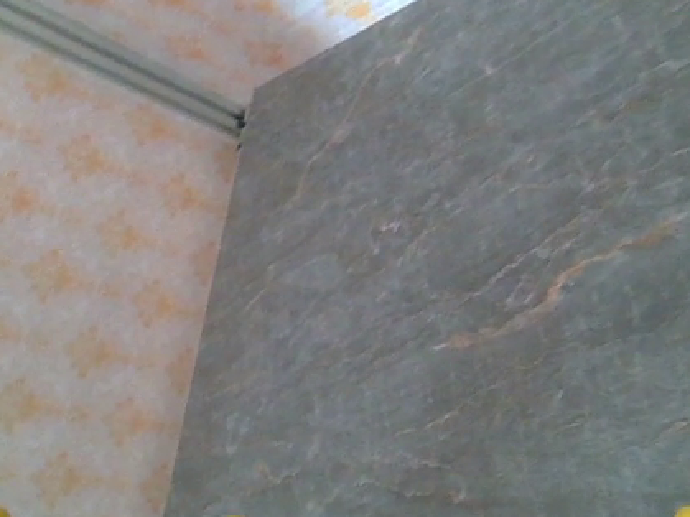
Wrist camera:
Q: What distance is pixel 71,438 from the camera at? Roughly is fine.
A: It's roughly 28 inches from the lens.
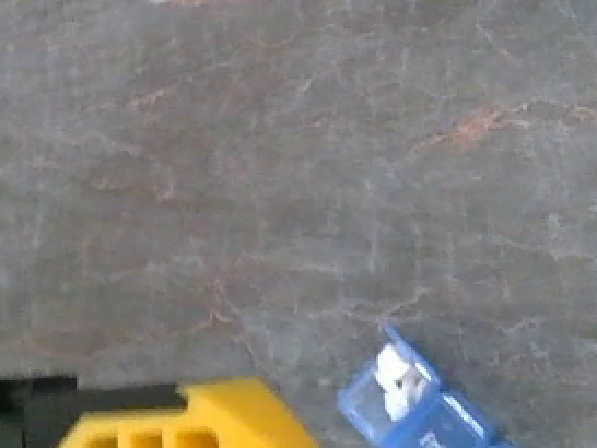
Q: What distance is pixel 195,407 from the camera at? Roughly is fine.
A: It's roughly 8 inches from the lens.
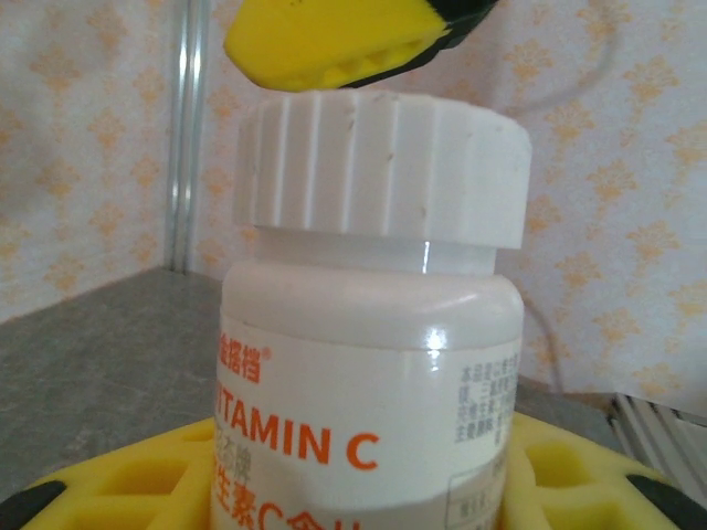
Q: What distance is pixel 63,189 from the camera at? Roughly is fine.
A: It's roughly 21 inches from the lens.
